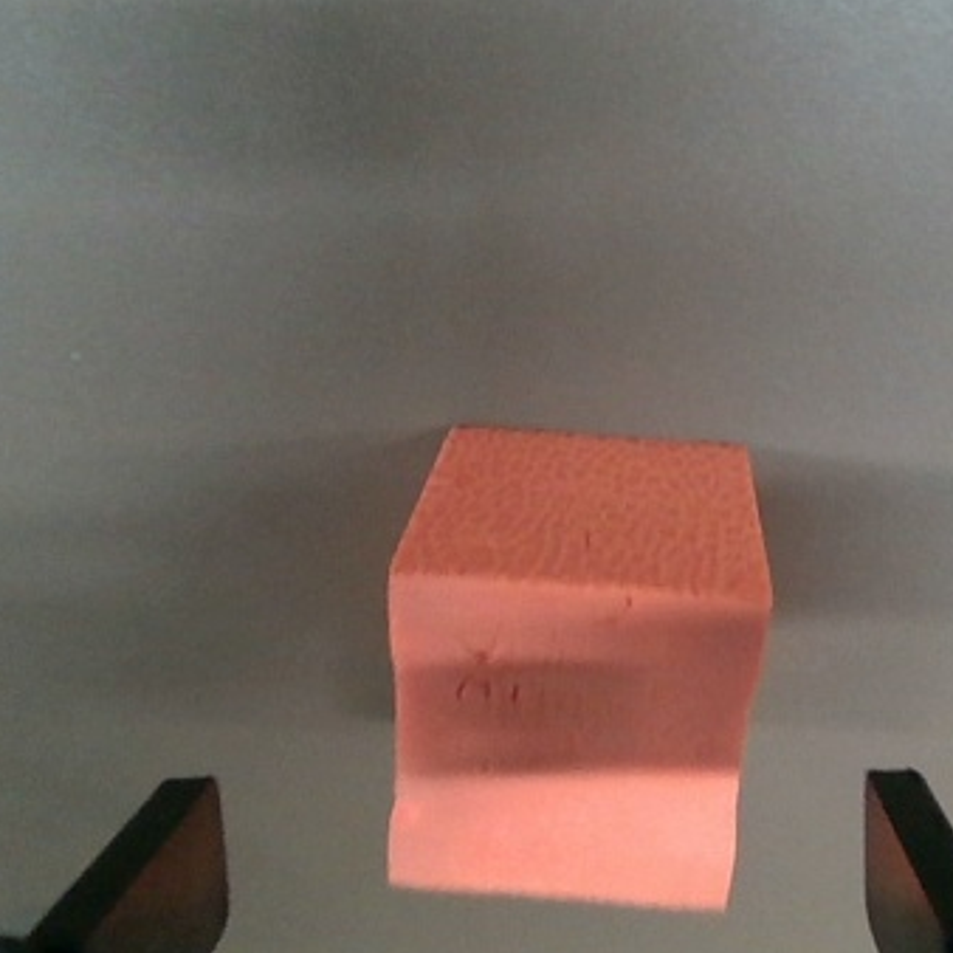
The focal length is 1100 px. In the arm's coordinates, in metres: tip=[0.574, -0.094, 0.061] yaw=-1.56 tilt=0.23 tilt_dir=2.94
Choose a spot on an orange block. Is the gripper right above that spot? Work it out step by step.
Orange block: at (576, 593)
Going straight down, the gripper lands at: (555, 738)
Gap right in the image ≈ 0.003 m
Gap up in the image ≈ 0.027 m
Image right, in the arm's axes = (cos(yaw), sin(yaw)) = (cos(-1.56), sin(-1.56)) = (0.011, -1.000)
Image up, in the arm's axes = (-sin(yaw), cos(yaw)) = (1.000, 0.011)
Move = gap right × image right + gap up × image up = 0.003 × (0.011, -1.000) + 0.027 × (1.000, 0.011) = (0.027, -0.003) m
Goal = tip + move = (0.574, -0.094) + (0.027, -0.003) = (0.601, -0.097) m
Length of the move = √(0.027² + (-0.003)²) = 0.027 m
Lined up (within 0.02 m)? 0.027 ≥ 0.02, so no
